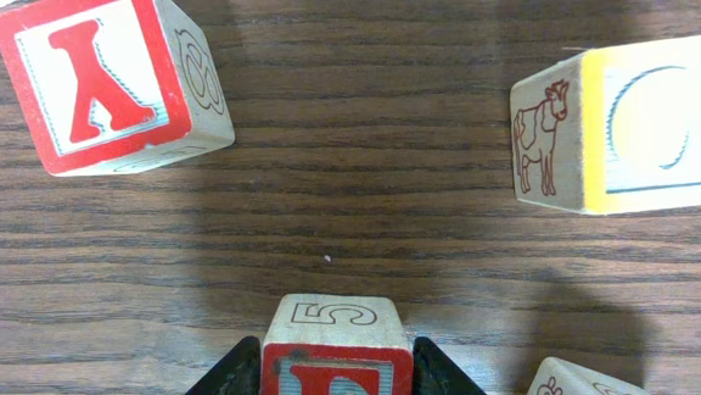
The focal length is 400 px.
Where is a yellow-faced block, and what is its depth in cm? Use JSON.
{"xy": [621, 122], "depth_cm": 7.0}
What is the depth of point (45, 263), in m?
0.107
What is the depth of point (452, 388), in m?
0.070
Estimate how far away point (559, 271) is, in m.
0.104
